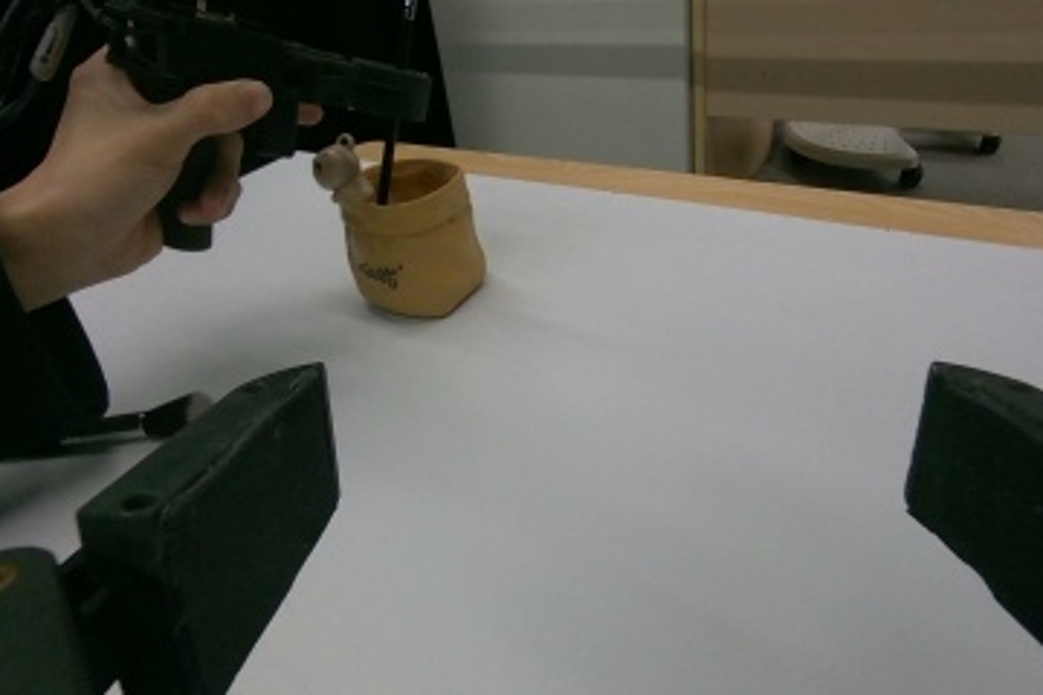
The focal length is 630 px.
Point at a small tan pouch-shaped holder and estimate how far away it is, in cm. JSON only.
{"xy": [412, 241], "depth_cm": 35.6}
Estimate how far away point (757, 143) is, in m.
1.91
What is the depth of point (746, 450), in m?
0.27
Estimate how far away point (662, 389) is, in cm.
31.1
